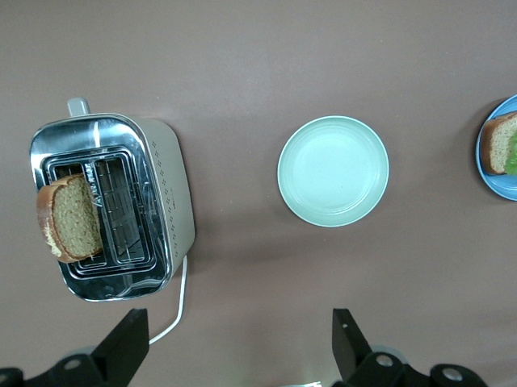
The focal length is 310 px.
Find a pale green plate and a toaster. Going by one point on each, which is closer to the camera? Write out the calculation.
Pale green plate: pixel (333, 169), depth ≈ 57.2 cm
Toaster: pixel (153, 185), depth ≈ 40.4 cm
Comparison: 40.4 < 57.2
Closer to the camera: toaster
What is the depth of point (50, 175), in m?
0.393
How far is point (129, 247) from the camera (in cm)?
42.4
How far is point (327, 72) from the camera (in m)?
0.544
